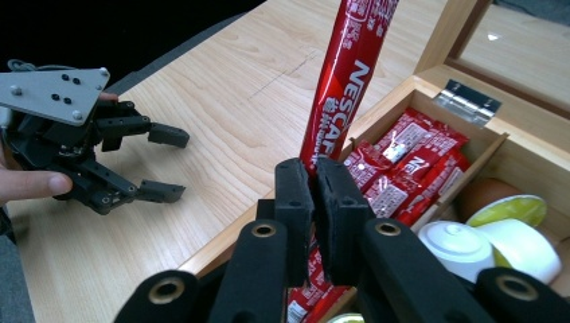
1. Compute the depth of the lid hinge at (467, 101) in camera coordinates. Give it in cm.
20.6 centimeters
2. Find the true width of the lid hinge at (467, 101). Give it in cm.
2.0 centimeters
